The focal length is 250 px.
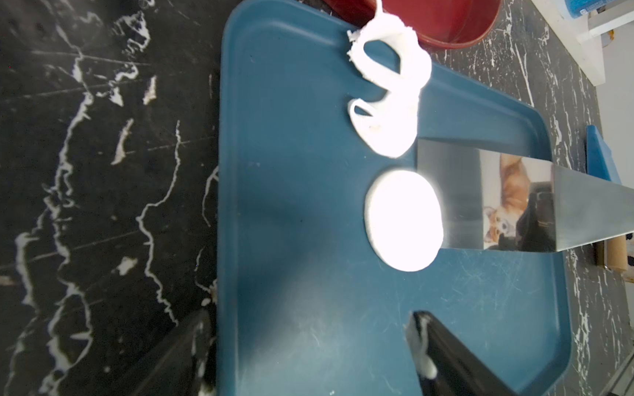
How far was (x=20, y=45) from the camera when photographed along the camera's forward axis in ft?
0.27

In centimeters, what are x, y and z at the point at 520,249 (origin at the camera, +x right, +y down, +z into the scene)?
(17.0, 4.0, 21.2)

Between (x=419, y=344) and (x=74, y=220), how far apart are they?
5.25 inches

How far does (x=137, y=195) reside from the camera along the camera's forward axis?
0.10 m

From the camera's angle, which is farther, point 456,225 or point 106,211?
point 456,225

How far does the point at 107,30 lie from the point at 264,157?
79mm

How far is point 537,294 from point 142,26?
39.0 cm

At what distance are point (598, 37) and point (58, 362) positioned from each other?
829 mm

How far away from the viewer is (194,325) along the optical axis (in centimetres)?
8.6

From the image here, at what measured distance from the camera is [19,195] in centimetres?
8.3

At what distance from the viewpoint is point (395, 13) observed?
0.608 ft

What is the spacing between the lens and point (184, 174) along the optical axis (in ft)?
0.36

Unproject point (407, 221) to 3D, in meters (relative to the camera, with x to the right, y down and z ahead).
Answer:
(0.060, 0.014, 0.167)

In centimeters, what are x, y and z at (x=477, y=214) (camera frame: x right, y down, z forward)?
(12.9, 1.2, 20.2)

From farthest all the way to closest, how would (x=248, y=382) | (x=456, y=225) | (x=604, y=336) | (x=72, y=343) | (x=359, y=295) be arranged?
1. (x=604, y=336)
2. (x=456, y=225)
3. (x=359, y=295)
4. (x=248, y=382)
5. (x=72, y=343)

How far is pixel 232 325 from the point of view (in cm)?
11.1

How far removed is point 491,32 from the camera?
0.28m

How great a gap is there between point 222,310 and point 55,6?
12.8 centimetres

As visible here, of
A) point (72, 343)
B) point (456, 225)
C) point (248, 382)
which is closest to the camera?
point (72, 343)

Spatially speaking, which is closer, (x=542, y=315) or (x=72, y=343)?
(x=72, y=343)

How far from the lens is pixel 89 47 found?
0.09 m

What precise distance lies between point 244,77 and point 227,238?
0.07 m

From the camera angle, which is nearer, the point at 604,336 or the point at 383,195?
the point at 383,195
